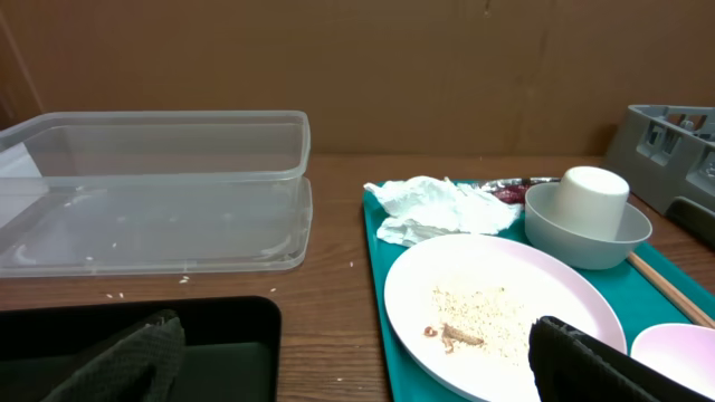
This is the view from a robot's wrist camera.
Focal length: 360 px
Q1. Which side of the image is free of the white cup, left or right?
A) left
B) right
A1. A

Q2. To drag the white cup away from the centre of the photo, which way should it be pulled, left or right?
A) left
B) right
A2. B

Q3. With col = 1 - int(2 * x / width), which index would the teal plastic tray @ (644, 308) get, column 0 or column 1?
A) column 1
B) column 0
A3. B

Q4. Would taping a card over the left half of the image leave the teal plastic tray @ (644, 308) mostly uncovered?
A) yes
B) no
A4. A

